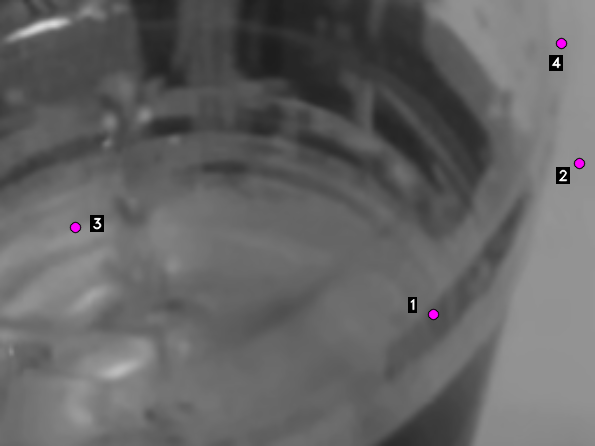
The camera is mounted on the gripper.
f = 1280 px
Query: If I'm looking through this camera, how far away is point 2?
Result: 191 mm
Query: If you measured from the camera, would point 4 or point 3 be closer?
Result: point 3
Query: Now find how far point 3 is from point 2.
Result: 75 mm
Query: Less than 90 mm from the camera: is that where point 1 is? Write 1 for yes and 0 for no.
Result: 0
